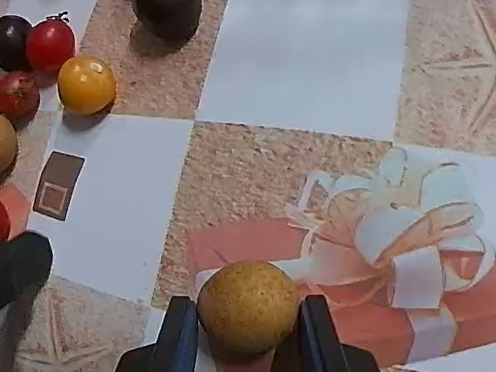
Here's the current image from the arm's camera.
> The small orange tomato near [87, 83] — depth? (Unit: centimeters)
16.0cm
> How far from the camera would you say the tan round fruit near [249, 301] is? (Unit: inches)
4.5in
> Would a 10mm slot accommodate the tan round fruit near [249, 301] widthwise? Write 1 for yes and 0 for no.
0
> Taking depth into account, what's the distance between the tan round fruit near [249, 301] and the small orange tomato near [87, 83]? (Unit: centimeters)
9.9cm
